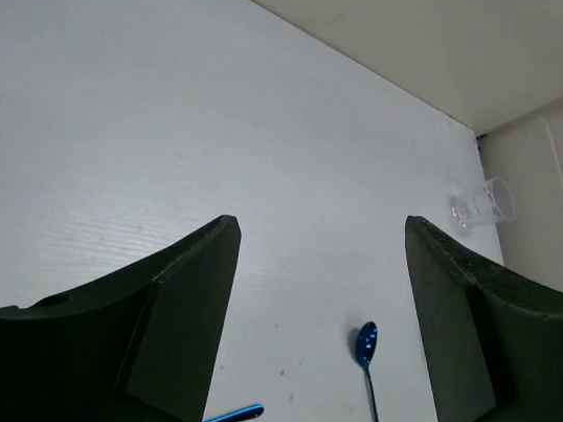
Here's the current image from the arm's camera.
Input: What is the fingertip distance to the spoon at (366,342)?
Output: 39.5 centimetres
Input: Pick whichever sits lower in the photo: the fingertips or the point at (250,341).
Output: the point at (250,341)
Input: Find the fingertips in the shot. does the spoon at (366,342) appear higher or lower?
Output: lower
